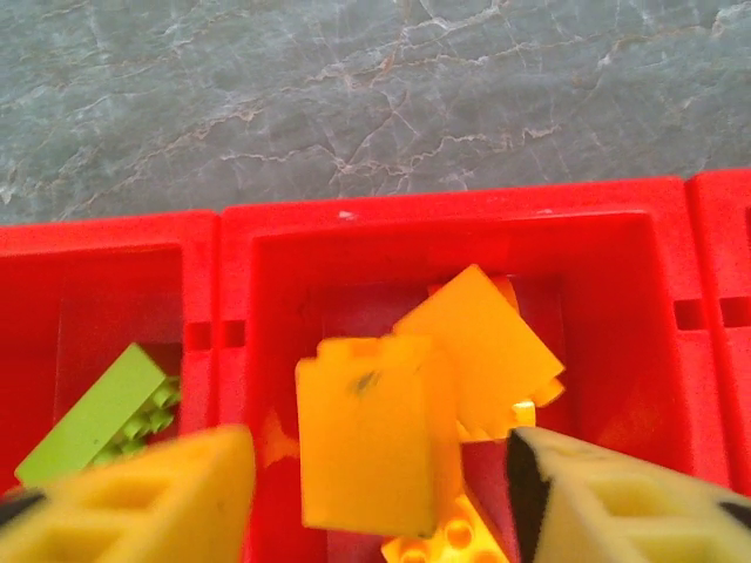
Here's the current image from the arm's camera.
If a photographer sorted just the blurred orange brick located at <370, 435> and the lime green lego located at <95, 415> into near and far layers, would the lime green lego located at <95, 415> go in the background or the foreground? the background
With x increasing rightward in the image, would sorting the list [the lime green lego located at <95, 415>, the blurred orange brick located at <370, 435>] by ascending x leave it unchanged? yes
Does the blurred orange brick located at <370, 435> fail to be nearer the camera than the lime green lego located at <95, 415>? no
